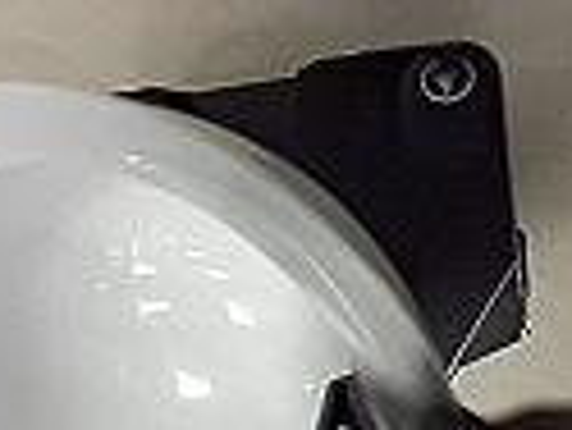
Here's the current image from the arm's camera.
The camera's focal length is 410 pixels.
What's the distance to the white bowl at x=144, y=285 from the camera position, in centimetres?

17.2 cm

How much distance separates the camera from pixel x=340, y=290, in centimetres?

11.5 cm

Please report the distance between the lens and pixel x=61, y=322. (in centimetres)

17.5 cm

how far away is pixel x=542, y=249 from the camera in this shot
(in centimetres)

60.7 cm

Compute the depth of pixel x=130, y=281 in camera coordinates. (in centimetres)

17.2 cm

